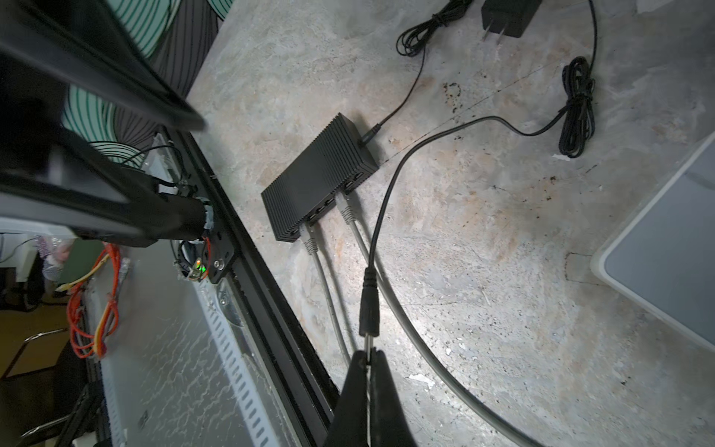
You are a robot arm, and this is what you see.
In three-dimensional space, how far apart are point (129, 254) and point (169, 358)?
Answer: 26.8 centimeters.
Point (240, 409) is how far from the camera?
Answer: 32.3 centimeters.
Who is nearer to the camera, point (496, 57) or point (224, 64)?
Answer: Point (496, 57).
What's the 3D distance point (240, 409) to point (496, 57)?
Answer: 46.8 centimeters.
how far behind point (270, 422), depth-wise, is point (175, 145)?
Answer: 20.5 centimeters.
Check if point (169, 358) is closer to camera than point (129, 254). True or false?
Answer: True.
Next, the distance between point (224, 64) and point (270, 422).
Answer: 52.6 centimeters.
